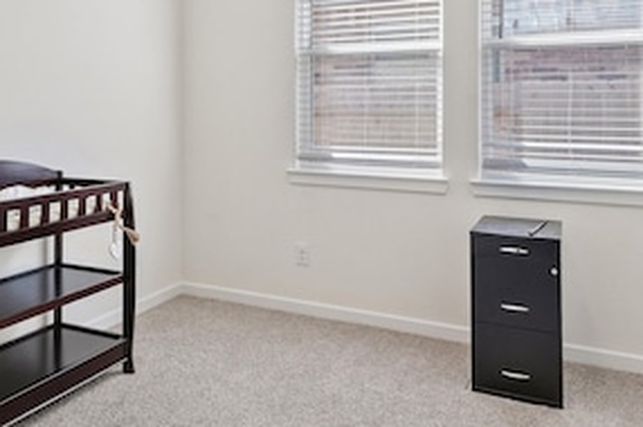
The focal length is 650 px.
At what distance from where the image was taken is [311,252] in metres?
3.63

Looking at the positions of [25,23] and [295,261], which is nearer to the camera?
[25,23]

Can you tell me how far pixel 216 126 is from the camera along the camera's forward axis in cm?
378

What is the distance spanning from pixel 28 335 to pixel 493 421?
1936mm

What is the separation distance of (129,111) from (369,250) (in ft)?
4.83

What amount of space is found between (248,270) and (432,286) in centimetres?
107

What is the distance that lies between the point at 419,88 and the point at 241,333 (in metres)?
1.52

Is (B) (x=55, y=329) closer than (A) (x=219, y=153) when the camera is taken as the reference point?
Yes

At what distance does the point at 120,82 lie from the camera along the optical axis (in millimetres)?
3339

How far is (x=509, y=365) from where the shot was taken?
107 inches

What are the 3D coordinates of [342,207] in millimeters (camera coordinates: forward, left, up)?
(3510, -108, 44)

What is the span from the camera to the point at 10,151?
274 centimetres

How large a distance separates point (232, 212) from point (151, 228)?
462mm

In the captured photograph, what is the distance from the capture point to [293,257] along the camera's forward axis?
3.68m

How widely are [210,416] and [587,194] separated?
1.83m

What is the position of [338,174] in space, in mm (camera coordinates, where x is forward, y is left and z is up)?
(3479, -84, 220)

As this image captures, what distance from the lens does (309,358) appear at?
3106 millimetres

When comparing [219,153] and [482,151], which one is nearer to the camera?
[482,151]

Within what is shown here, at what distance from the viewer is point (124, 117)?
3.40 m

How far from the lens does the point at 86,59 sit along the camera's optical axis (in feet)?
10.2

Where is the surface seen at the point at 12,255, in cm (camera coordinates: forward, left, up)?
(283, 133, -17)
